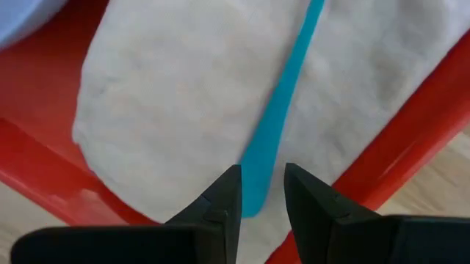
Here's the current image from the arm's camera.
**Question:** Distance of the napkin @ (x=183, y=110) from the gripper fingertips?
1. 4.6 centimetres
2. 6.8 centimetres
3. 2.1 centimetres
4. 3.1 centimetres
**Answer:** 1.

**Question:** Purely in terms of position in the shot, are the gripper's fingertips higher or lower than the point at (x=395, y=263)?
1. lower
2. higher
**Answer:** 2.

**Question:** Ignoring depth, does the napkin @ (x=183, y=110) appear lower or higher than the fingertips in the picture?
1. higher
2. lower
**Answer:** 1.

